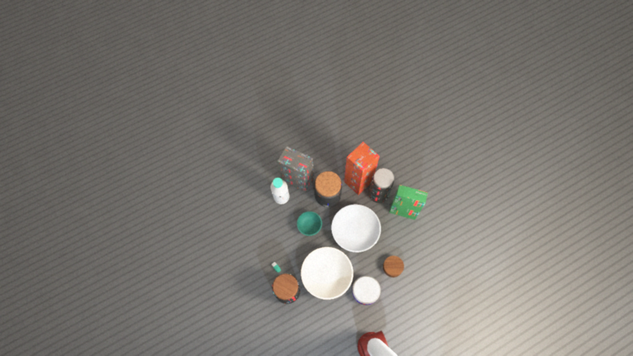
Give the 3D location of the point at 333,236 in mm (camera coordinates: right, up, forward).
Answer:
(55, -186, 1491)

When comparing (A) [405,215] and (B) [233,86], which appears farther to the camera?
(B) [233,86]

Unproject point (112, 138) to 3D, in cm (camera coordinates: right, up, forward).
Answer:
(-72.8, 14.0, 167.2)

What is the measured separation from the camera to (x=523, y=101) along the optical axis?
170.0cm

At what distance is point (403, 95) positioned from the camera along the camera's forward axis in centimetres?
171.8

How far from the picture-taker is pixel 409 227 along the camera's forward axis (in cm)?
153.3

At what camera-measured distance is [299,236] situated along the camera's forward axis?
1.528m

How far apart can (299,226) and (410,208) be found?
1.186 ft

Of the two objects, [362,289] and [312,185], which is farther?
[312,185]

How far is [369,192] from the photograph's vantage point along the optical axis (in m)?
1.540

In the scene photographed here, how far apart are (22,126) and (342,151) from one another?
3.810 ft

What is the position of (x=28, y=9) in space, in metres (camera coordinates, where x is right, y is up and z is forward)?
(-1.165, 0.682, 1.895)

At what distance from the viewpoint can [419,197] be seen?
1.384m

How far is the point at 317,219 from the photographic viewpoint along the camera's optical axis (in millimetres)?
1536

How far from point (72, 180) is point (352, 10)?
121.8cm

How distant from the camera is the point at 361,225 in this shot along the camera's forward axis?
153.4 centimetres

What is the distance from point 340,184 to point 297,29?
0.718 metres

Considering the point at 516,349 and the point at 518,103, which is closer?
the point at 516,349

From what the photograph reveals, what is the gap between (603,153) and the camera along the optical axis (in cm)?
161.8

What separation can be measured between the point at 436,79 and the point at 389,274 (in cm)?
75.9

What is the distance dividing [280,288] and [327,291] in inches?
6.34
